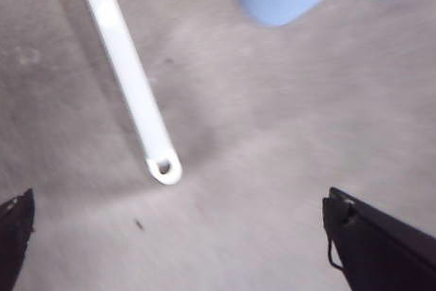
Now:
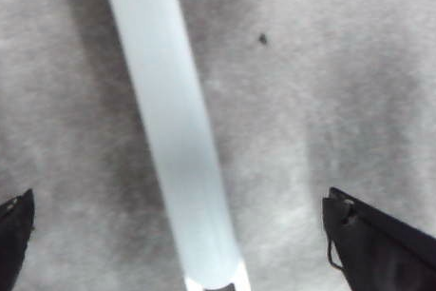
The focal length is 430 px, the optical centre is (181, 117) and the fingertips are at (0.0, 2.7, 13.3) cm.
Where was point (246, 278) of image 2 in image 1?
[176, 157]
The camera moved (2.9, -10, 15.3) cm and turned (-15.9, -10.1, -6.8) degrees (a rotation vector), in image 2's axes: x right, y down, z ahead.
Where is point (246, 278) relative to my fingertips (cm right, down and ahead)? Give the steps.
In image 1: (176, 157)
Lens distortion: small
Without the rotation = (176, 157) rotated by (15.9, 10.1, 6.8) degrees = (256, 40)
Disparity in y = 40 - 278 = -238 px
Pixels from centre = 40 - 117 = -77 px
Depth = (focal length * move down - pixels from centre * move ahead) / disparity = (430 * (-10) - (-77) * 15.3) / (-238) = (-4300 - (-1178.1)) / (-238) = -3121.9 / (-238) = 13.1 cm
Right of the camera = (x - centre x) * depth / focal length = (246 - 181) * 13.1 / 430 = 2.0 cm
Down from the camera = (y - centre y) * depth / focal length = (278 - 117) * 13.1 / 430 = 4.9 cm
From the fingertips = (right, down, depth) - fingertips = (2.0, 4.9, 13.1) - (0.0, 2.7, 13.3) = (2.0, 2.2, -0.2) cm
Between the fingers? no
